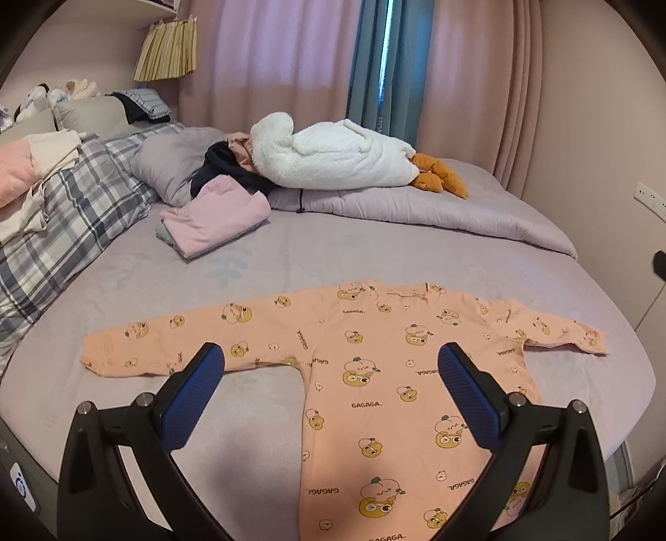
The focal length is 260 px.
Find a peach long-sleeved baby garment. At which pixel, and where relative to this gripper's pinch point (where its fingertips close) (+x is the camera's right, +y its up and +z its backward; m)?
[387, 366], offset (0.072, -0.091, -0.189)

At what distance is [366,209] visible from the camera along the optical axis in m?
0.698

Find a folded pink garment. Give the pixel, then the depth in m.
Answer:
(217, 216), 0.524 m

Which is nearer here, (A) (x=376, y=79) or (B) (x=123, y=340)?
(B) (x=123, y=340)

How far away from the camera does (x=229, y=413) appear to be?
0.799ft

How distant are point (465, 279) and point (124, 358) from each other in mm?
651

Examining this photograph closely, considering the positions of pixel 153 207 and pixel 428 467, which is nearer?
pixel 428 467

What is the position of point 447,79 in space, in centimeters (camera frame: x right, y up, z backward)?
(65.4, 111.2, -104.9)

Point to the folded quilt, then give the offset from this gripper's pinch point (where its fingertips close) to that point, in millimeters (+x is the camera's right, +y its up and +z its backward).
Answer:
(416,208), offset (237, 218, -560)

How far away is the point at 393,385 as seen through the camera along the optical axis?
29.6 cm

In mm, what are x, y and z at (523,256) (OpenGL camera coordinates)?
(594, 49, -643)

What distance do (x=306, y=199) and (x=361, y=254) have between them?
0.862ft

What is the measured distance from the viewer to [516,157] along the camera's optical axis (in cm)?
126.6

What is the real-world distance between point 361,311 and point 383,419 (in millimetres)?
185

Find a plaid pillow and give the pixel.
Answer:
(71, 204)

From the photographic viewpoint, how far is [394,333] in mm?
369

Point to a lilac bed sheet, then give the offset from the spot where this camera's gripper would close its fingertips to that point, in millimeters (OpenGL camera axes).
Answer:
[325,249], offset (-19, 84, -427)

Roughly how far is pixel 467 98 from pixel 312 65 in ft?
3.006

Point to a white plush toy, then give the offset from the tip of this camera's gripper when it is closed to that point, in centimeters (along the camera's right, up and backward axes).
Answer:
(333, 156), offset (-0.1, 33.5, -48.3)

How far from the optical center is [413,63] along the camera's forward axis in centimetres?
100.4

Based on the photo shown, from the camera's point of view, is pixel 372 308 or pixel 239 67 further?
pixel 239 67

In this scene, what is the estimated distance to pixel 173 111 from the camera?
1107 millimetres

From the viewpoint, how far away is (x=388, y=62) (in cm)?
100.6
